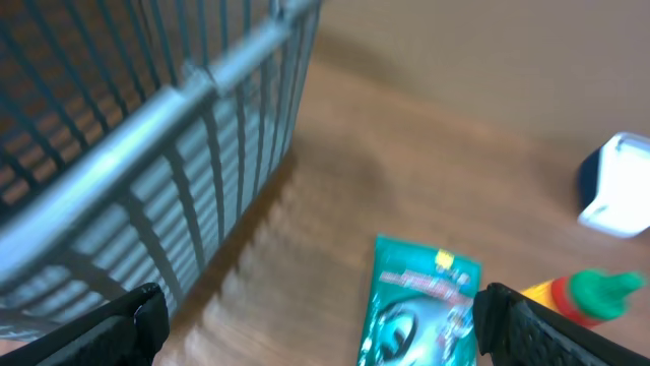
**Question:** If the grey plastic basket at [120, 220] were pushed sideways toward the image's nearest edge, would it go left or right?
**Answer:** left

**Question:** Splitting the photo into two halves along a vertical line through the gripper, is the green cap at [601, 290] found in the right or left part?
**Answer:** right

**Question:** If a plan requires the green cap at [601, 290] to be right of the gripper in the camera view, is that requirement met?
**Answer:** yes

